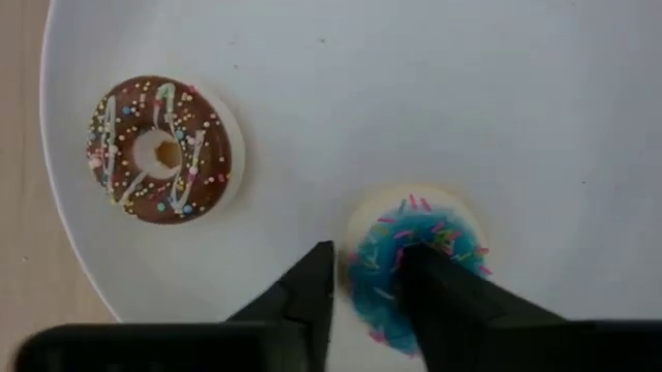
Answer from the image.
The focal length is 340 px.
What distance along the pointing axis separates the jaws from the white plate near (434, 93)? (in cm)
1.2
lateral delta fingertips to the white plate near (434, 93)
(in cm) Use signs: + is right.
2.2
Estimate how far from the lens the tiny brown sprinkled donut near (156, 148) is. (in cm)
10.4
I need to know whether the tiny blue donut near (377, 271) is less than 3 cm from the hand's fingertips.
Yep
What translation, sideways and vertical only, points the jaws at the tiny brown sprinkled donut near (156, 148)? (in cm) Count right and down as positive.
[-6.5, -3.2]
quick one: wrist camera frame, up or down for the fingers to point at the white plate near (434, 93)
up
